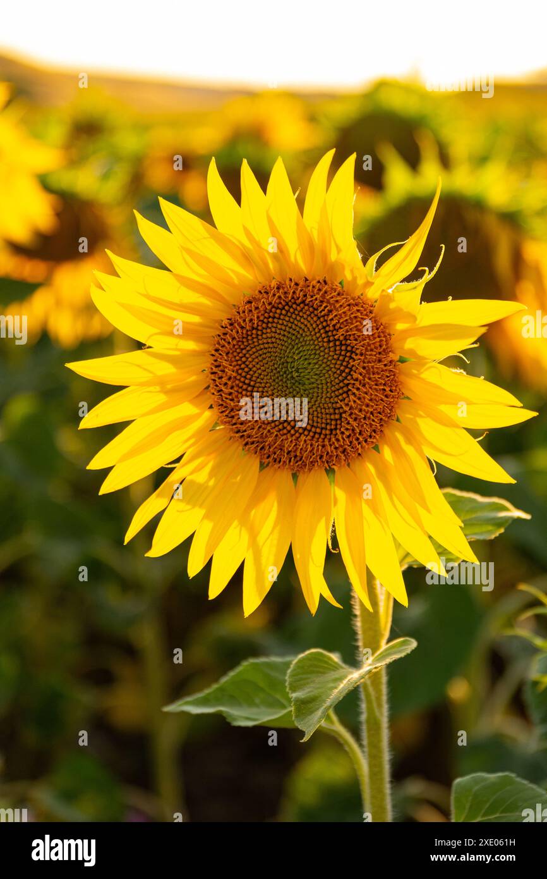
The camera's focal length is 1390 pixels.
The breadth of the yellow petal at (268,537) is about 1.8 cm.
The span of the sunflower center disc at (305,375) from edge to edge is 8.4 cm.
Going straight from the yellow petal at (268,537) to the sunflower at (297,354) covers 8.2 cm.
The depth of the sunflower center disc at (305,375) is 60.8 cm.
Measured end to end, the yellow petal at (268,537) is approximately 6.5 cm.
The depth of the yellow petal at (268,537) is 61.3 cm.
